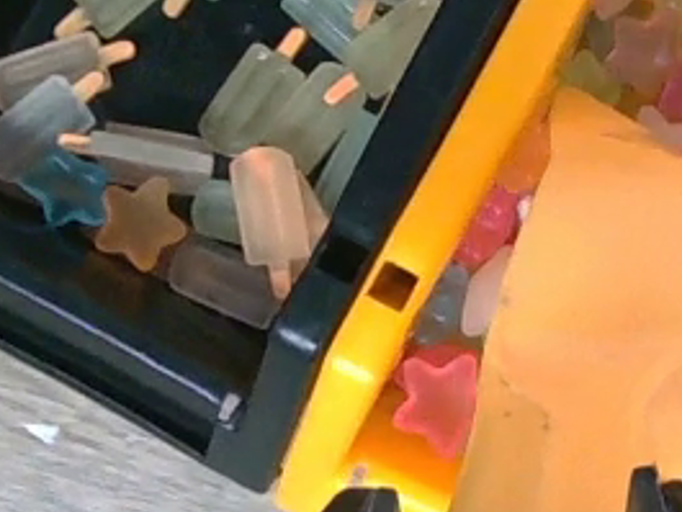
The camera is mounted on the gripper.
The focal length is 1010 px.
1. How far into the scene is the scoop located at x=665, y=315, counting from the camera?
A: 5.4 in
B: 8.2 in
A
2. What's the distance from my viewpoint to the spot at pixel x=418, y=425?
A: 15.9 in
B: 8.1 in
B
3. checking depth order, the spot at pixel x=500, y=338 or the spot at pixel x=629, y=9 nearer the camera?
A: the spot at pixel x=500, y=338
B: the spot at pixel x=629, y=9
A
